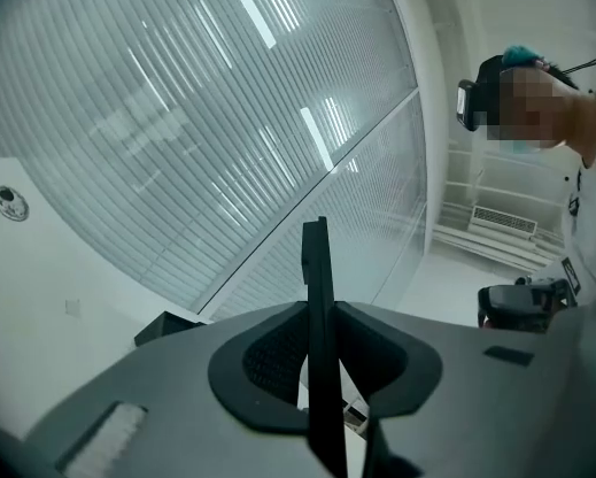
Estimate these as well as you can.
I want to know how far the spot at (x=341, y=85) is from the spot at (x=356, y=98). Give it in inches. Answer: About 3.7 in
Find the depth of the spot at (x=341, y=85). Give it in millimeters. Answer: About 455 mm
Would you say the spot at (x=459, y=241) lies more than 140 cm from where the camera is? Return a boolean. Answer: True
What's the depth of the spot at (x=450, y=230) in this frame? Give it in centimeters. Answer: About 189.1 cm
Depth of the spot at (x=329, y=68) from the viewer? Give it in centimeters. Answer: About 40.1 cm
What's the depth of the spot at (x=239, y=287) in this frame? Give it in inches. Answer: About 20.2 in
